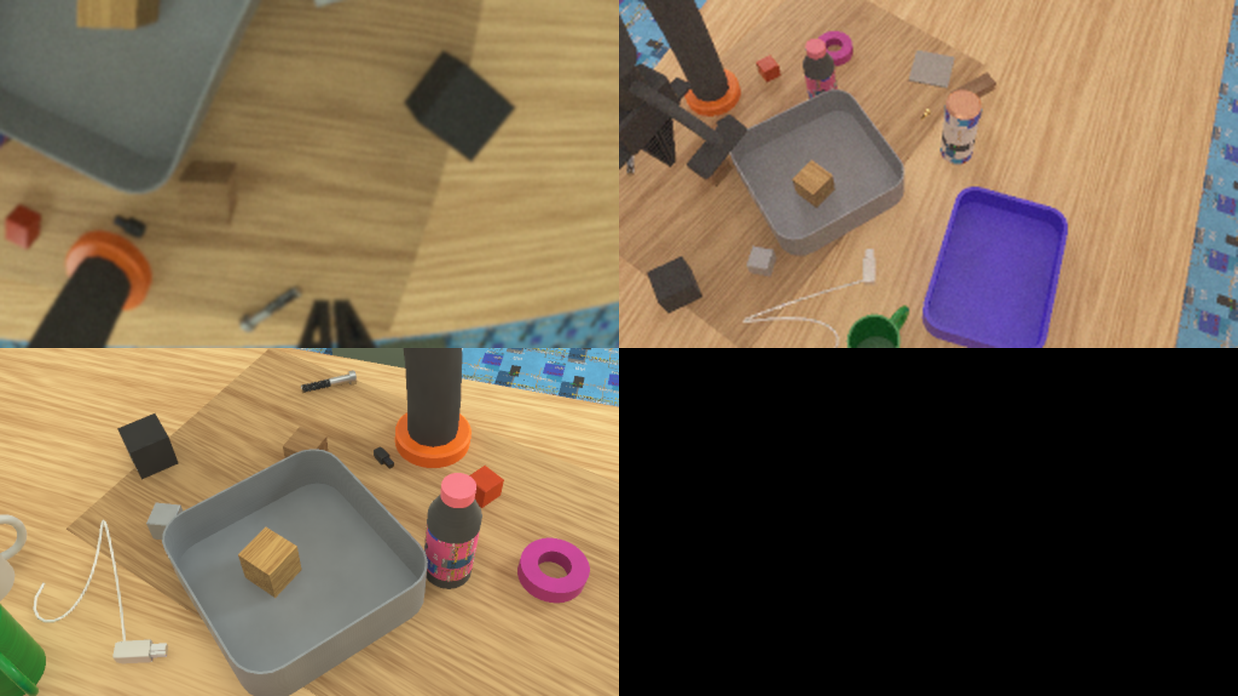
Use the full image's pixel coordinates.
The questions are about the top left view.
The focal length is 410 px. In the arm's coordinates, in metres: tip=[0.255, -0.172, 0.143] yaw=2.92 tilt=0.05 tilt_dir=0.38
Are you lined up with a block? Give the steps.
Block: at (207, 194)
Going straight down, the gripper lands at: (322, 105)
Gap right in the picture ~ -0.084 m
Gap up in the picture ~ -0.055 m
Picture right, in the arm's axes = (cos(yaw), sin(yaw)) = (cos(2.92), sin(2.92)) = (-0.976, 0.220)
Picture up, in the arm's axes = (-sin(yaw), cos(yaw)) = (-0.220, -0.976)
Move = gap right * picture right + gap up * picture up = -0.084 * (-0.976, 0.220) + (-0.055) * (-0.220, -0.976) = (0.094, 0.035) m
New position = tip + move = (0.255, -0.172) + (0.094, 0.035) = (0.349, -0.137) m
Distance to move = sqrt(0.094**2 + 0.035**2) = 0.100 m
Lined up (within 0.02 m)? 0.100 >= 0.02, so no
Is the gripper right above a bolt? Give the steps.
Bolt: at (267, 309)
Going straight down, the gripper lands at: (322, 105)
Gap right in the picture ~ -0.049 m
Gap up in the picture ~ -0.192 m
Picture right, in the arm's axes = (cos(yaw), sin(yaw)) = (cos(2.92), sin(2.92)) = (-0.976, 0.220)
Picture up, in the arm's axes = (-sin(yaw), cos(yaw)) = (-0.220, -0.976)
Move = gap right * picture right + gap up * picture up = -0.049 * (-0.976, 0.220) + (-0.192) * (-0.220, -0.976) = (0.090, 0.177) m
New position = tip + move = (0.255, -0.172) + (0.090, 0.177) = (0.345, 0.005) m
Distance to move = sqrt(0.090**2 + 0.177**2) = 0.199 m
Lined up (within 0.02 m)? 0.199 >= 0.02, so no
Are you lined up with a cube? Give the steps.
Cube: at (459, 105)
Going straight down, the gripper lands at: (322, 105)
Gap right in the picture ~ 0.085 m
Gap up in the picture ~ 0.018 m
Picture right, in the arm's axes = (cos(yaw), sin(yaw)) = (cos(2.92), sin(2.92)) = (-0.976, 0.220)
Picture up, in the arm's axes = (-sin(yaw), cos(yaw)) = (-0.220, -0.976)
Move = gap right * picture right + gap up * picture up = 0.085 * (-0.976, 0.220) + 0.018 * (-0.220, -0.976) = (-0.087, 0.001) m
New position = tip + move = (0.255, -0.172) + (-0.087, 0.001) = (0.168, -0.171) m
Distance to move = sqrt((-0.087)**2 + 0.001**2) = 0.087 m
Lined up (within 0.02 m)? 0.087 >= 0.02, so no
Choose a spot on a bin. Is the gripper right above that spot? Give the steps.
Bin: at (103, 76)
Going straight down, the gripper lands at: (322, 105)
Gap right in the picture ~ -0.168 m
Gap up in the picture ~ 0.032 m
Picture right, in the arm's axes = (cos(yaw), sin(yaw)) = (cos(2.92), sin(2.92)) = (-0.976, 0.220)
Picture up, in the arm's axes = (-sin(yaw), cos(yaw)) = (-0.220, -0.976)
Move = gap right * picture right + gap up * picture up = -0.168 * (-0.976, 0.220) + 0.032 * (-0.220, -0.976) = (0.157, -0.068) m
New position = tip + move = (0.255, -0.172) + (0.157, -0.068) = (0.412, -0.240) m
Distance to move = sqrt(0.157**2 + (-0.068)**2) = 0.171 m
Lined up (within 0.02 m)? 0.171 >= 0.02, so no
